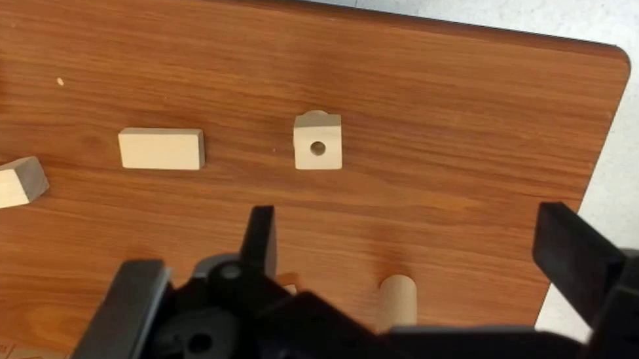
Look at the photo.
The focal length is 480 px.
Straight-line distance, pixel <307, 252> to the reddish-brown table at <464, 121>? ~0.166 m
Along the viewing direction, how far away is the reddish-brown table at <464, 121>? ~0.350 m
what is distance of pixel <611, 32> to the camera ~1.041 m
Of pixel <0, 284> and pixel <97, 106>, which sits deeper in the scene? Pixel <0, 284>
From this vantage point, how far off is pixel <307, 252>? ~0.406 m
Pixel <105, 229> — depth? ~0.410 m
Pixel <349, 141> from pixel <105, 229>, distance? ~0.220 m
